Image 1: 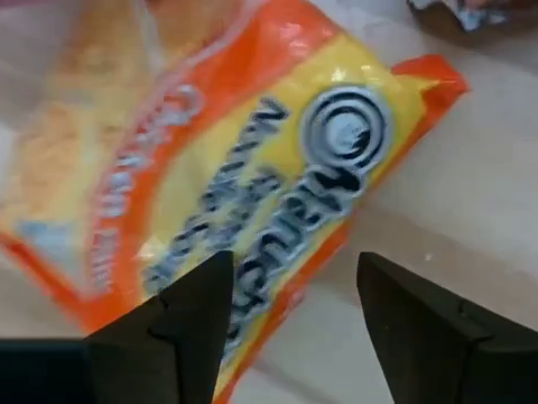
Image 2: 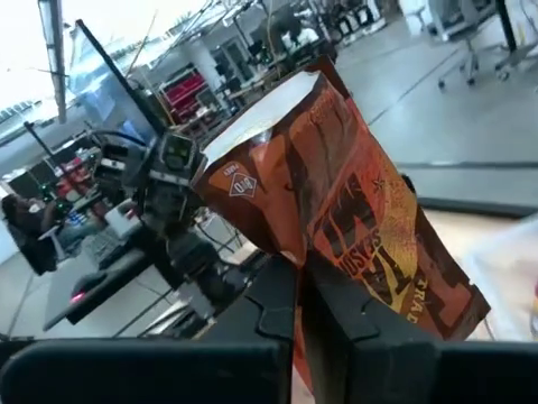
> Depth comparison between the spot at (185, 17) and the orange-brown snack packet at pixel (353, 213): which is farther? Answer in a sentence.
Between the spot at (185, 17) and the orange-brown snack packet at pixel (353, 213), the object deeper in the scene is the spot at (185, 17).
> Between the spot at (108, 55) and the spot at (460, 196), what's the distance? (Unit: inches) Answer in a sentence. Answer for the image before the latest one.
The vector from the spot at (108, 55) to the spot at (460, 196) has a length of 5.3 inches.
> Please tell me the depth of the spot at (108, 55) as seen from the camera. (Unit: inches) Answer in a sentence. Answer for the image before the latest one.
The spot at (108, 55) lies at roughly 5.3 inches from the camera.
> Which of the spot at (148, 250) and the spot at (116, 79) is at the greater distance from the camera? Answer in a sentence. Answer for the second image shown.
As for the spot at (148, 250) and the spot at (116, 79), the farther away is the spot at (148, 250).
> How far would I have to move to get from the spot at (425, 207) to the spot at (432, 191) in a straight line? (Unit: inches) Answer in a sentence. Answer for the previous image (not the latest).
The estimated distance from the spot at (432, 191) to the spot at (425, 207) is 0.2 inches.
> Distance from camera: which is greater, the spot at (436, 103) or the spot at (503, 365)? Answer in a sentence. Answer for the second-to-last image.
Ranking the spot at (436, 103) and the spot at (503, 365) by depth, the farther comes out as the spot at (436, 103).
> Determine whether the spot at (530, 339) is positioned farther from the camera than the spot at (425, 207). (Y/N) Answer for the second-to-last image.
N.
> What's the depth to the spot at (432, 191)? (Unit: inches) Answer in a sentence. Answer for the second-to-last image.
Looking through the camera, the spot at (432, 191) is about 4.7 inches away.
